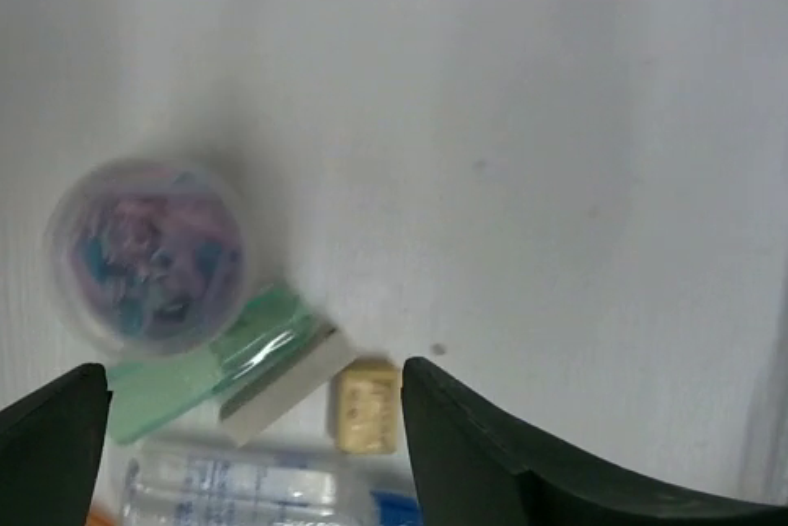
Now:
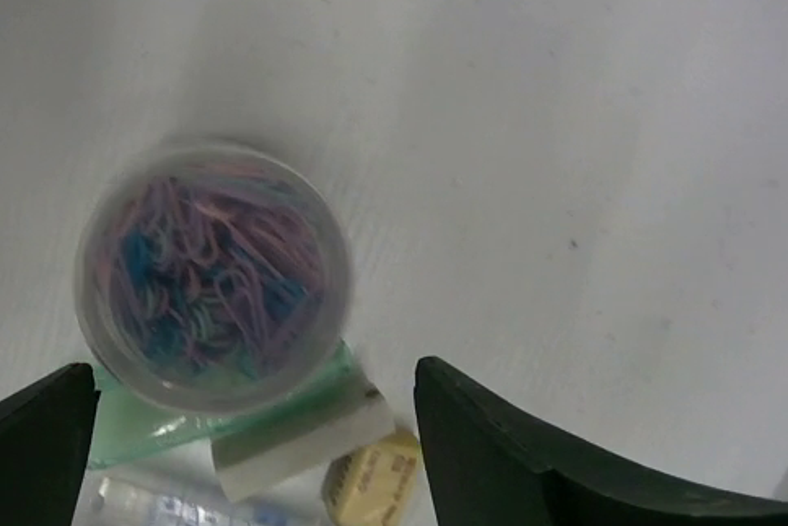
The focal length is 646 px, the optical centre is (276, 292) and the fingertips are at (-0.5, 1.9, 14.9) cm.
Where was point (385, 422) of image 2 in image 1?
[349, 352]
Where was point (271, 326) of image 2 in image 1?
[204, 282]
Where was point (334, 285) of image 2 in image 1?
[246, 238]
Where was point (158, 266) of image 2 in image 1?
[111, 260]
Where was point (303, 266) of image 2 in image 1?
[222, 231]
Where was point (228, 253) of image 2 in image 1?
[161, 235]
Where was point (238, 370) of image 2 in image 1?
[190, 327]
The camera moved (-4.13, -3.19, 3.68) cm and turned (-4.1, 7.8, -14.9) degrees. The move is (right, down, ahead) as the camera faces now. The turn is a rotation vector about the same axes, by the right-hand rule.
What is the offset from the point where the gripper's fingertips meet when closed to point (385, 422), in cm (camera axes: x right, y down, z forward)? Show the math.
In image 1: (349, 352)
Lens distortion: small
Without the rotation = (349, 352) rotated by (4.1, -7.8, 14.9) degrees = (250, 311)
Disparity in x = 250 - 385 = -135 px
Pixels from centre = 250 - 276 = -26 px
Depth = (focal length × move right - pixels from centre × move ahead) / disparity = (646 × (-4.13) - (-26) × 3.68) / (-135) = (-2667.98 - (-95.68)) / (-135) = -2572.3 / (-135) = 19.1 cm
Right of the camera = (x - centre x) × depth / focal length = (385 - 276) × 19.1 / 646 = 3.2 cm
Down from the camera = (y - centre y) × depth / focal length = (422 - 292) × 19.1 / 646 = 3.8 cm
Offset = (right, down, depth) - fingertips = (3.2, 3.8, 19.1) - (-0.5, 1.9, 14.9) = (3.7, 1.9, 4.2) cm
If I closed now, would that point be between the fingertips? no
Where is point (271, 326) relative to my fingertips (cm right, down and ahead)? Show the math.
In image 1: (204, 282)
Lens distortion: small
Without the rotation = (204, 282) rotated by (4.1, -7.8, 14.9) degrees = (125, 205)
Disparity in x = 125 - 271 = -146 px
Pixels from centre = 125 - 276 = -151 px
Depth = (focal length × move right - pixels from centre × move ahead) / disparity = (646 × (-4.13) - (-151) × 3.68) / (-146) = (-2667.98 - (-555.68)) / (-146) = -2112.3 / (-146) = 14.5 cm
Right of the camera = (x - centre x) × depth / focal length = (271 - 276) × 14.5 / 646 = -0.1 cm
Down from the camera = (y - centre y) × depth / focal length = (326 - 292) × 14.5 / 646 = 0.8 cm
Offset = (right, down, depth) - fingertips = (-0.1, 0.8, 14.5) - (-0.5, 1.9, 14.9) = (0.4, -1.1, -0.4) cm
If I closed now, would that point be between the fingertips? maybe
